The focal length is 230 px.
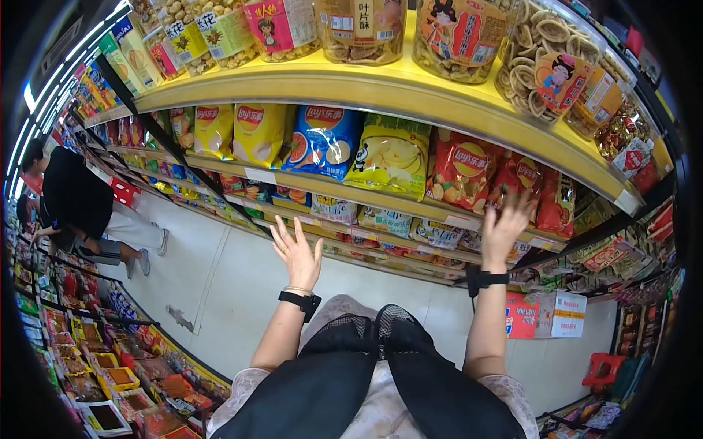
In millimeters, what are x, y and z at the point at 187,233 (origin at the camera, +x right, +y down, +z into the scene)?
(-1352, 192, 1529)

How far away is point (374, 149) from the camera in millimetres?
414

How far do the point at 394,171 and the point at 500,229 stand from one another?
239 mm

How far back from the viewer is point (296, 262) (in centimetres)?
46.3

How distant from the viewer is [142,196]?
153.4 centimetres

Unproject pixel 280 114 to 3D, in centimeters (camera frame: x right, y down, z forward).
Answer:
(-14.5, -20.3, 43.0)

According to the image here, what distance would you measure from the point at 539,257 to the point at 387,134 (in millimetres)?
743

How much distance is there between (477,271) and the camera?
0.41 meters

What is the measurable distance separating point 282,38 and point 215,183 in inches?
28.64

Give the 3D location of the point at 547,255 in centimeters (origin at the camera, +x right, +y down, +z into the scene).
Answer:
(72.7, 16.3, 56.6)

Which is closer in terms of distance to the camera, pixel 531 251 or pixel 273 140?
pixel 273 140

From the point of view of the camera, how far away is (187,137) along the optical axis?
0.51 m

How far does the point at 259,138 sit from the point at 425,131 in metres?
0.34

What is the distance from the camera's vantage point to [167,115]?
0.48 metres

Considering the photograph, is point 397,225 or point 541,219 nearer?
point 541,219

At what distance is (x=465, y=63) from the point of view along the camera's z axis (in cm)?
17.9

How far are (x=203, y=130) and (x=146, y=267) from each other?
5.966ft

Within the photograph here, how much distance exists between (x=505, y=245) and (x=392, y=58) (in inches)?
14.98

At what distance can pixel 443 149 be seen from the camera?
40.7 centimetres

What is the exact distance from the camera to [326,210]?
2.155 feet
